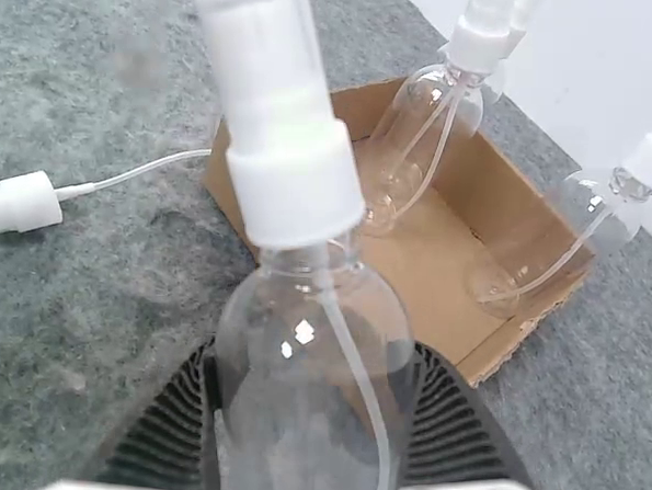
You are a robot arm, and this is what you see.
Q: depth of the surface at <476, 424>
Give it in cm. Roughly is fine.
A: around 9 cm
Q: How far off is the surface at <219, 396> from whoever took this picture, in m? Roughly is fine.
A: around 0.11 m
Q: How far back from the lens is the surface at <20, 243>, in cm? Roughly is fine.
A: around 21 cm
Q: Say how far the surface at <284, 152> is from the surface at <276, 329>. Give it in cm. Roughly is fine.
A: around 4 cm
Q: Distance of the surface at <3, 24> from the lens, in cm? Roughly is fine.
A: around 27 cm
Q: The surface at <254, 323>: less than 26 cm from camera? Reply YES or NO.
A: YES
